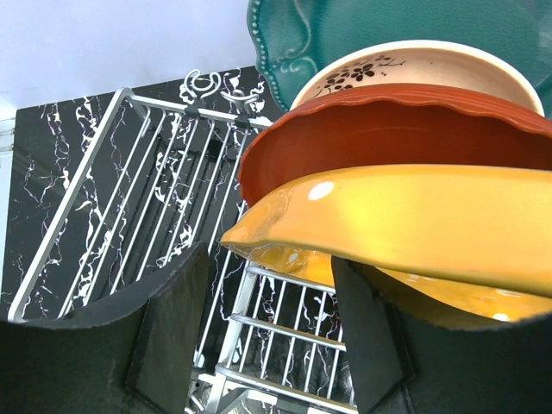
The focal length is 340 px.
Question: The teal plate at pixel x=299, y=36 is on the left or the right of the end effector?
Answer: right

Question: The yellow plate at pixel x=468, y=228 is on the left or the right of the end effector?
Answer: right

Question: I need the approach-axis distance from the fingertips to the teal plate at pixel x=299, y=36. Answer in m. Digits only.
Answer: 0.120

